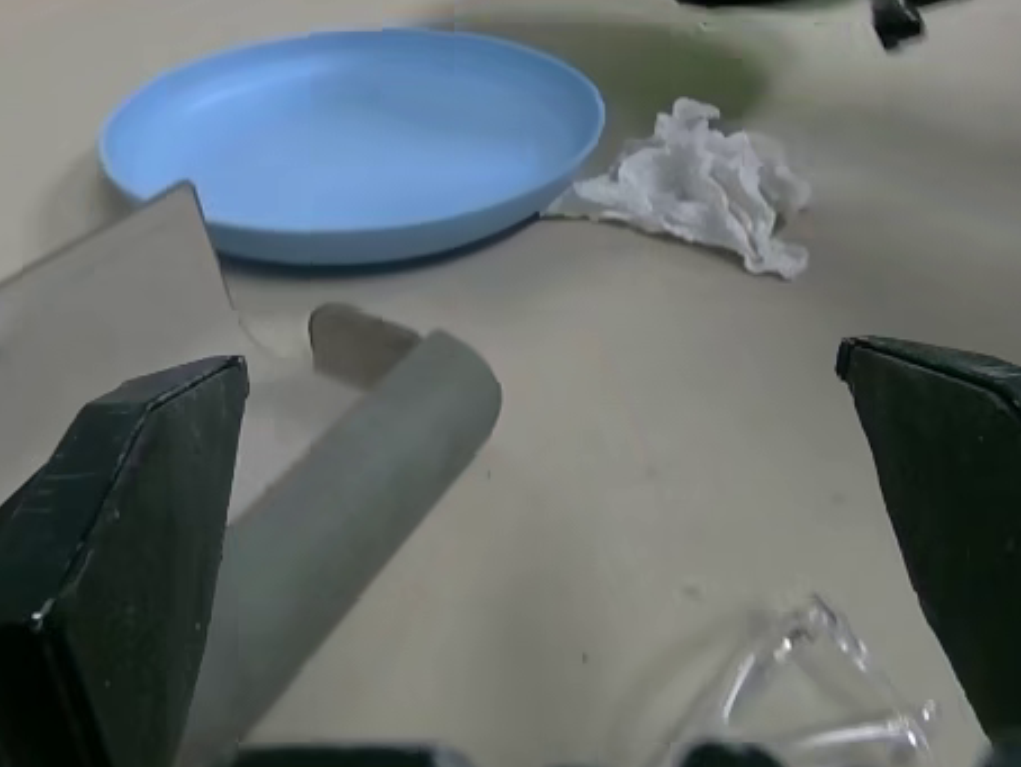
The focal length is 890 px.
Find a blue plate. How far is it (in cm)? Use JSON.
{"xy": [360, 145], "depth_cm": 36.3}
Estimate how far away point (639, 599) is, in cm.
18.3
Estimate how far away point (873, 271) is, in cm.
28.7
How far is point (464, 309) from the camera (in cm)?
26.8
